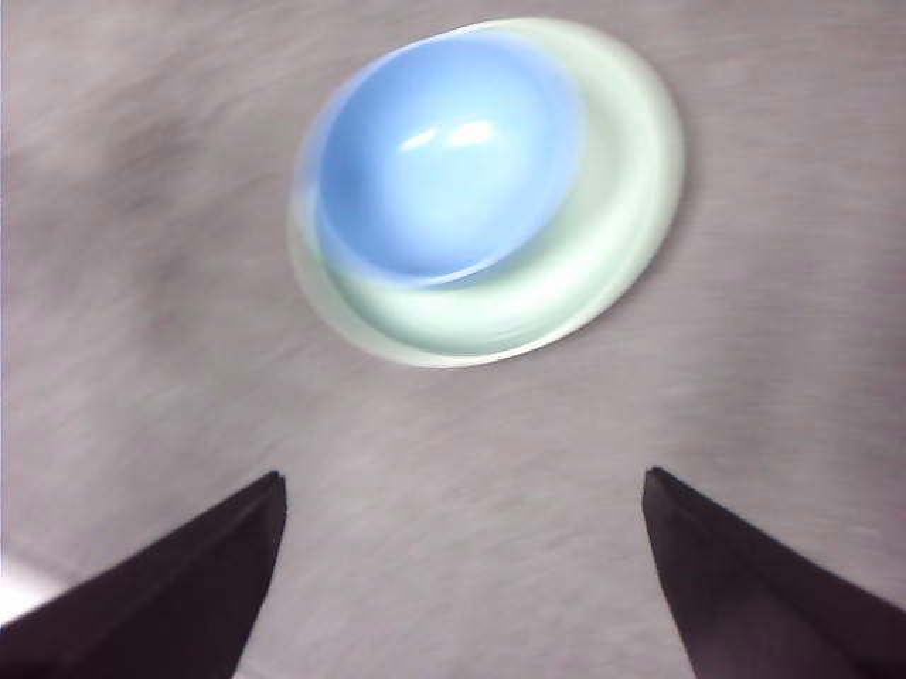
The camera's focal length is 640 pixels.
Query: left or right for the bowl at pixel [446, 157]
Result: left
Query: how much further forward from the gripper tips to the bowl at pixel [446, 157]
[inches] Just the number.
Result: 11.5
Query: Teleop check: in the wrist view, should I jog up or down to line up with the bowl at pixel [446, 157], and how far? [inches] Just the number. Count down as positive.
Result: -1.4
